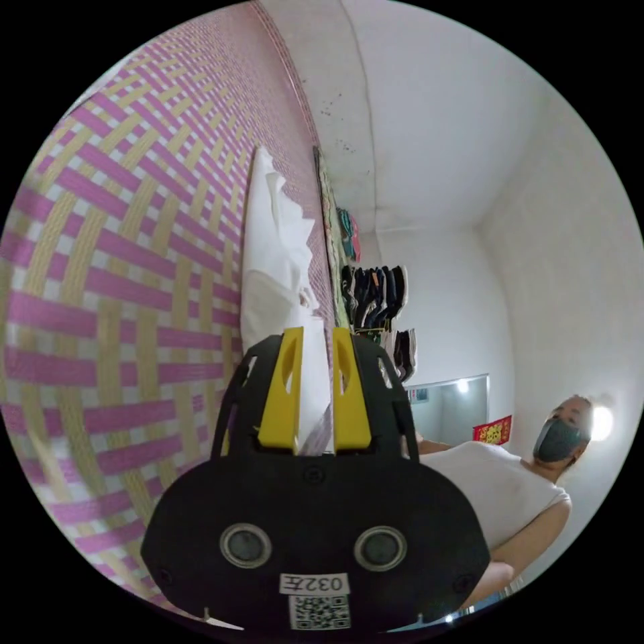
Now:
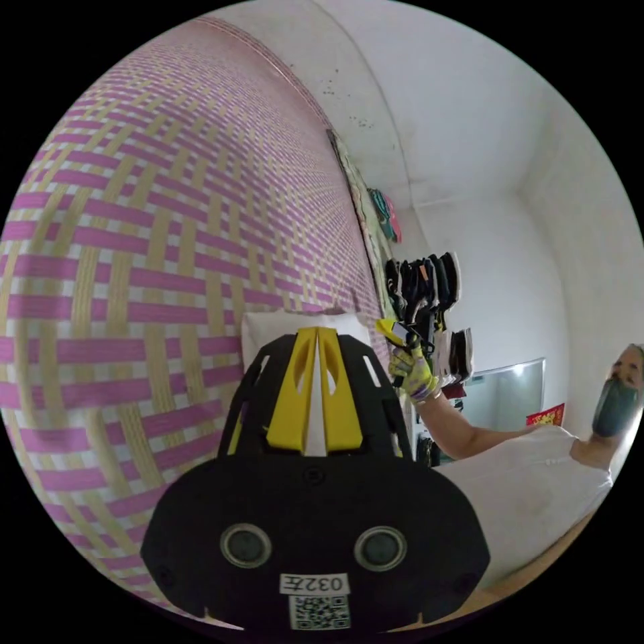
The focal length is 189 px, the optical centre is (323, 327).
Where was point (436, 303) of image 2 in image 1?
[384, 307]
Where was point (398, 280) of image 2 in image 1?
[352, 282]
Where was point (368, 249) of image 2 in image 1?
[329, 252]
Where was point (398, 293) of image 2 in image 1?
[350, 293]
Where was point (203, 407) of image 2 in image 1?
[212, 235]
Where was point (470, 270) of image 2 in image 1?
[420, 292]
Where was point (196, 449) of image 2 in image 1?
[196, 253]
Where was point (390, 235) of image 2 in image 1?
[350, 253]
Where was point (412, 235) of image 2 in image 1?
[370, 255]
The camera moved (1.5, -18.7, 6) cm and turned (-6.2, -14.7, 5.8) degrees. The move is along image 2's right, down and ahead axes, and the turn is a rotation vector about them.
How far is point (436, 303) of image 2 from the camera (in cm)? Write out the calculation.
Same point in image 1: (384, 307)
Lens distortion: too large to triangulate
Depth ≈ 107.5 cm
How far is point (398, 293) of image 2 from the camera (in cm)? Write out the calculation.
Same point in image 1: (350, 293)
Lens distortion: small
Corrected for the turn = (350, 293) rotated by (6.2, 14.7, -5.8) degrees = (399, 263)
Shift in y = 263 - 293 = -30 px
Pixels from centre = 263 - 327 = -64 px
Depth = (focal length × move down - pixels from centre × move ahead) / shift = (189 × (-18.7) - (-64) × 6) / (-30) = (-3534.3 - (-384)) / (-30) = -3150.3 / (-30) = 105.0 cm
